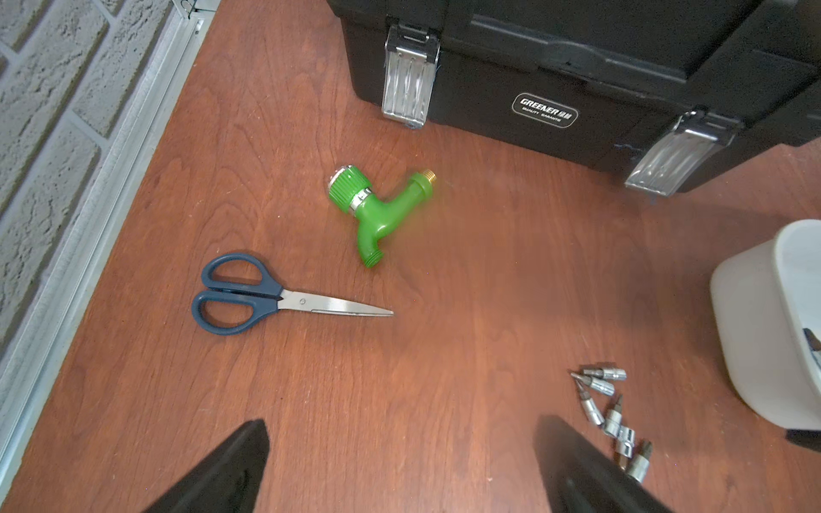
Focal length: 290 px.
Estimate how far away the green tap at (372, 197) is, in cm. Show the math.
Physical size ~ 7.1 cm
Endpoints: (338, 170), (402, 221)
Size in the image = sqrt((402 - 338)**2 + (221 - 170)**2) = 82 px
Distance from the camera = focal length * physical size / size in the image = 290 * 7.1 / 82 = 25.1 cm
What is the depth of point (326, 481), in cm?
21.6
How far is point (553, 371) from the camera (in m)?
0.253
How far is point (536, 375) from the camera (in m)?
0.251
